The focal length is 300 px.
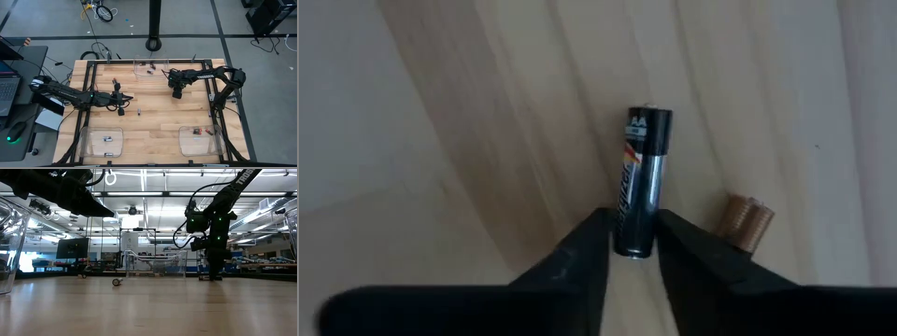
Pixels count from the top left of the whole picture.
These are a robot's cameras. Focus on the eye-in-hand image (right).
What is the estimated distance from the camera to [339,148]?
3.64 inches

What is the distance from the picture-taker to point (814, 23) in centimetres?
10.0

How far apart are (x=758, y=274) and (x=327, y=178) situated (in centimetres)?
12.3

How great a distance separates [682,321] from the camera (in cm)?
8.4

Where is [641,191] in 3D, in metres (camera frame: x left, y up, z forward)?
(-0.012, -0.006, 0.091)

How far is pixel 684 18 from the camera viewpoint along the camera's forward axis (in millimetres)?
96

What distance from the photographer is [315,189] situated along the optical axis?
3.70 inches

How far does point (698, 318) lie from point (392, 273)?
9.8 centimetres

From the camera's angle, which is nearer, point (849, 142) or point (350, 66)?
point (350, 66)

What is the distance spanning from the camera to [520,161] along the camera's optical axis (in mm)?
99

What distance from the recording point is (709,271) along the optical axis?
0.066 metres

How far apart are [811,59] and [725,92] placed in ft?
0.105

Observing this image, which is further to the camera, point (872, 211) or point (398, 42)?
point (872, 211)

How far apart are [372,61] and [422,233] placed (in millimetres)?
55

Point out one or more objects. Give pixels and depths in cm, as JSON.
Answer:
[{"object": "black-and-silver battery", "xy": [640, 182], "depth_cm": 9.1}]

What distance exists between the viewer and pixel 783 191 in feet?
0.361

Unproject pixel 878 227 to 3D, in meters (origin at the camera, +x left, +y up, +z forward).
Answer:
(-0.107, -0.022, 0.117)
